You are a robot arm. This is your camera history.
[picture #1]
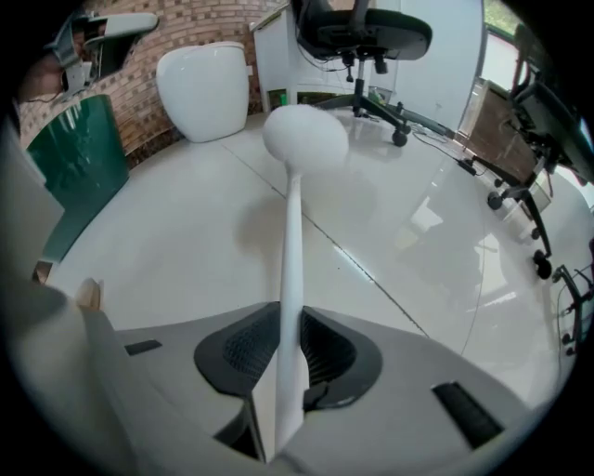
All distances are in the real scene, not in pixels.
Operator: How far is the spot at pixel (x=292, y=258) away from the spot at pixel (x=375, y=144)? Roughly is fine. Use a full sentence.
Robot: The distance of the spot at pixel (x=292, y=258) from the spot at pixel (x=375, y=144) is about 63 centimeters.
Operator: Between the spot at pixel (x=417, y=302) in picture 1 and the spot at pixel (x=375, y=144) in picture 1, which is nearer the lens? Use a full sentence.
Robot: Looking at the spot at pixel (x=375, y=144) in picture 1 and the spot at pixel (x=417, y=302) in picture 1, what sits nearer the lens is the spot at pixel (x=417, y=302) in picture 1.
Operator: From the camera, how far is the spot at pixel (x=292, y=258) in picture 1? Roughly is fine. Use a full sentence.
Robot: The scene depth at the spot at pixel (x=292, y=258) in picture 1 is 12 centimeters.
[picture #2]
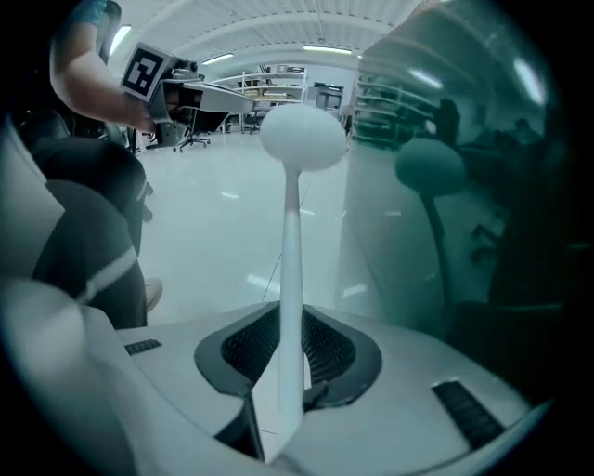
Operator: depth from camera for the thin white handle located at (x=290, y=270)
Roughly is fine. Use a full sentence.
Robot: Measured from the camera, the thin white handle located at (x=290, y=270) is 12 centimeters away.
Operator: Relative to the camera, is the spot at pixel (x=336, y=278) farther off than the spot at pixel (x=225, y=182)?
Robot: No.
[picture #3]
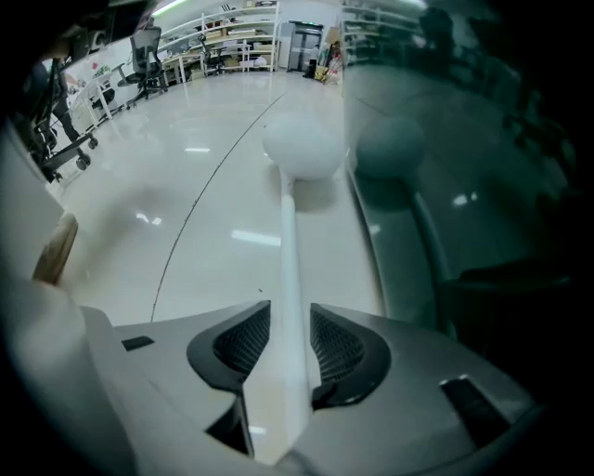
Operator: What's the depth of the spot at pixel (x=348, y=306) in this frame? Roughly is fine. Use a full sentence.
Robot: From the viewpoint of this photo, the spot at pixel (x=348, y=306) is 12 centimeters away.
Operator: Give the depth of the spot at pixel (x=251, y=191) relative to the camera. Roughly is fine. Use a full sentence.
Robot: Seen from the camera, the spot at pixel (x=251, y=191) lies at a depth of 18 centimeters.
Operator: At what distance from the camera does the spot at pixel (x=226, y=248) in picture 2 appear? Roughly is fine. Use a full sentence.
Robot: The z-distance from the camera to the spot at pixel (x=226, y=248) in picture 2 is 49 centimeters.
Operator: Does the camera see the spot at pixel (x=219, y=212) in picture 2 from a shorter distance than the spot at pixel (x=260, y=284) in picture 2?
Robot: No.
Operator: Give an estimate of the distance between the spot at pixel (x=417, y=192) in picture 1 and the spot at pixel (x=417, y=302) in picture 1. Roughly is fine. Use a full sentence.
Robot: The direct distance between the spot at pixel (x=417, y=192) in picture 1 and the spot at pixel (x=417, y=302) in picture 1 works out to 29 centimeters.
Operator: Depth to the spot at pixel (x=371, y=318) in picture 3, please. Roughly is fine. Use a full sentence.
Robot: From the lens, the spot at pixel (x=371, y=318) in picture 3 is about 7 centimeters away.
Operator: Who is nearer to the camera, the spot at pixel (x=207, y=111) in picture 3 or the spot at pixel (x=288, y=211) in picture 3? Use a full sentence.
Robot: Of the spot at pixel (x=207, y=111) in picture 3 and the spot at pixel (x=288, y=211) in picture 3, the lower depth value goes to the spot at pixel (x=288, y=211) in picture 3.
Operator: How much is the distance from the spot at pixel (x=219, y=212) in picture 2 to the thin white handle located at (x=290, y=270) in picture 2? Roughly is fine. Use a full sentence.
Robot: The estimated distance from the thin white handle located at (x=290, y=270) in picture 2 to the spot at pixel (x=219, y=212) in picture 2 is 66 centimeters.
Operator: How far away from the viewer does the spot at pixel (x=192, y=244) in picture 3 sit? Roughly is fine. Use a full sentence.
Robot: Seen from the camera, the spot at pixel (x=192, y=244) in picture 3 lies at a depth of 13 centimeters.
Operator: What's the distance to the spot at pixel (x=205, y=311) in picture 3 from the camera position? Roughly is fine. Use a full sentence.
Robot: The camera is separated from the spot at pixel (x=205, y=311) in picture 3 by 11 centimeters.
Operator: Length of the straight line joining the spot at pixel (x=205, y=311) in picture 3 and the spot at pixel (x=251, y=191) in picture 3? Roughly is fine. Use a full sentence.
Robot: The spot at pixel (x=205, y=311) in picture 3 and the spot at pixel (x=251, y=191) in picture 3 are 15 centimeters apart.
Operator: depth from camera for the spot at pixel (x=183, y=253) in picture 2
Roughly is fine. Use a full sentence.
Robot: By my estimate, the spot at pixel (x=183, y=253) in picture 2 is 44 centimeters from the camera.
